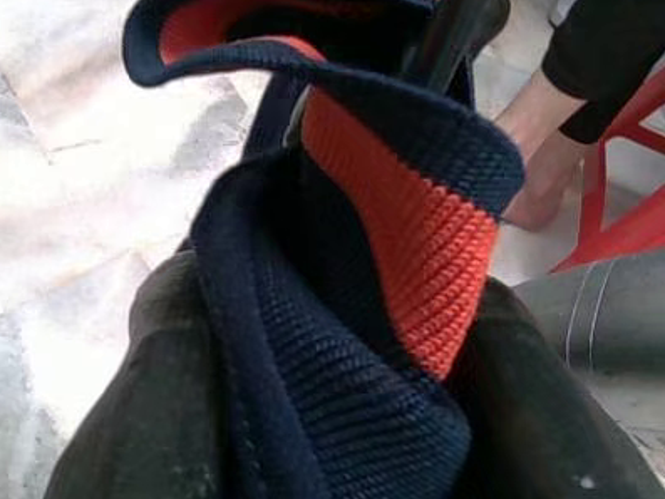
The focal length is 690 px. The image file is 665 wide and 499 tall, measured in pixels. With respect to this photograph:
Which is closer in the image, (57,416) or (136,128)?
(57,416)

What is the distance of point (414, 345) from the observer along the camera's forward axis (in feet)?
0.213

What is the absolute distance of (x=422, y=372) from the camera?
66 millimetres

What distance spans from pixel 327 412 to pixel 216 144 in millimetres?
978

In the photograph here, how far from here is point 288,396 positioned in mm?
61

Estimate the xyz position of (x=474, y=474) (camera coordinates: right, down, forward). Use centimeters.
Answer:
(1.4, 2.1, 6.6)

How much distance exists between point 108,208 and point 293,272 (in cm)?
88.7

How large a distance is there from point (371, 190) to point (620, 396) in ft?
1.043

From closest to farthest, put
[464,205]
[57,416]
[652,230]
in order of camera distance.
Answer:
[464,205], [57,416], [652,230]

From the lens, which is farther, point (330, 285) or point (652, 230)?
point (652, 230)

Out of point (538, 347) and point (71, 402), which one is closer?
point (538, 347)

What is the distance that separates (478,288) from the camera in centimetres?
6.5

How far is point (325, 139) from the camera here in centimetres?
6.4

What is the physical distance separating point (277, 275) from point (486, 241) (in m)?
0.020

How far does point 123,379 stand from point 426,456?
29mm

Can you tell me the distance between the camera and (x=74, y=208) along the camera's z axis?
88.3 cm

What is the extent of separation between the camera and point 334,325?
0.063m

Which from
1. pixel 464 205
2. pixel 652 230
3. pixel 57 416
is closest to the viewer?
pixel 464 205

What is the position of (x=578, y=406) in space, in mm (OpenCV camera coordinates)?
(22, 14, 63)

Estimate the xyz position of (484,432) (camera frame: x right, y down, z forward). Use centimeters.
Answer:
(1.4, 1.7, 6.5)

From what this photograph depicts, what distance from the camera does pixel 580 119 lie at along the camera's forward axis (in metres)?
0.920

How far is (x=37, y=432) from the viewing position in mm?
735

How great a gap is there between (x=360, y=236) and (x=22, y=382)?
79.4 centimetres
